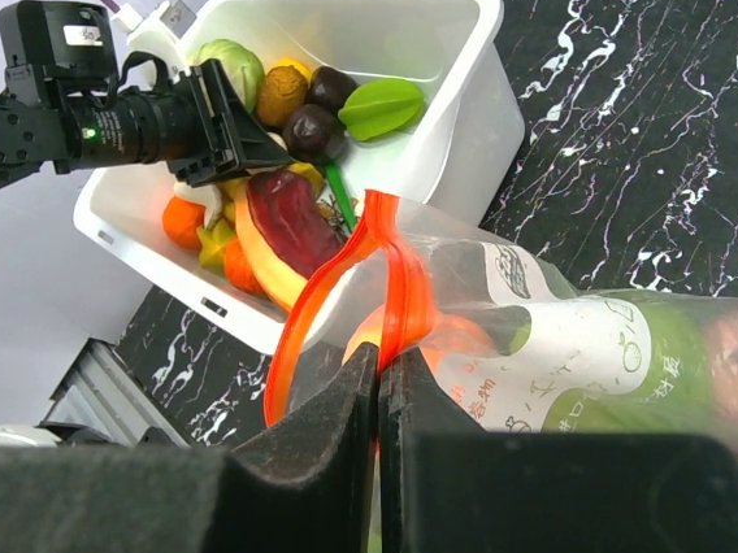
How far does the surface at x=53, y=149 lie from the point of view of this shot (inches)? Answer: 16.6
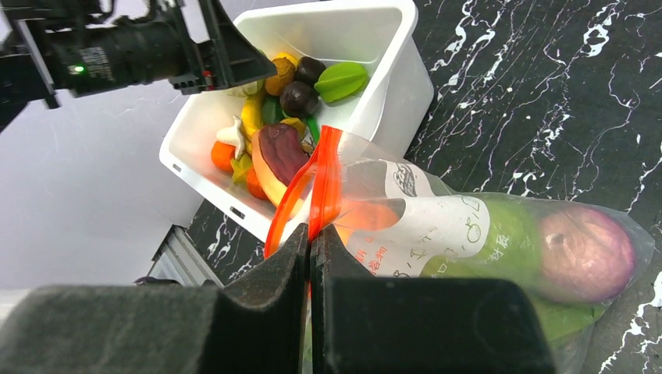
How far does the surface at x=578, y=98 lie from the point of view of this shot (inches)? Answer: 14.4
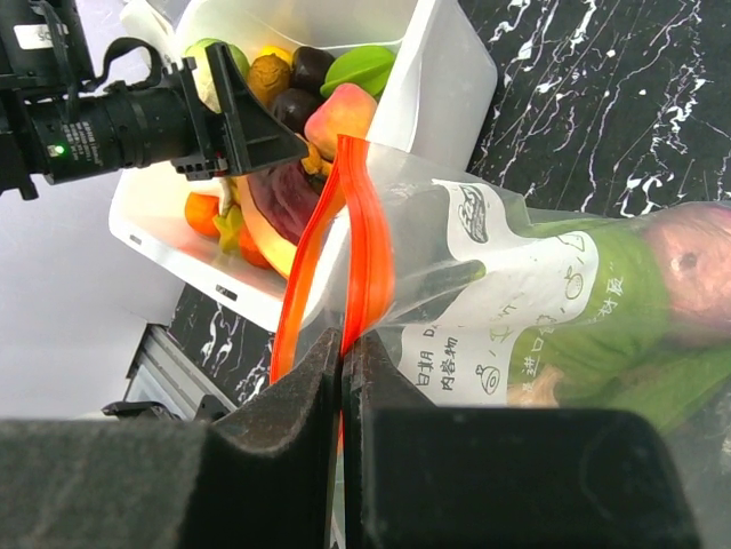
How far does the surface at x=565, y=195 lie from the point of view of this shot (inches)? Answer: 15.5
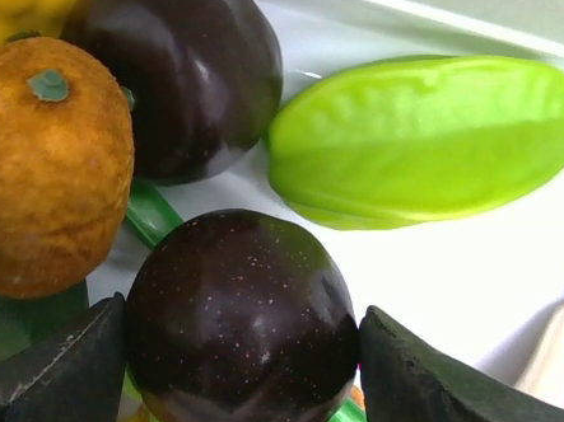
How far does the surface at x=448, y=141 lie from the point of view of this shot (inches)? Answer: 6.3
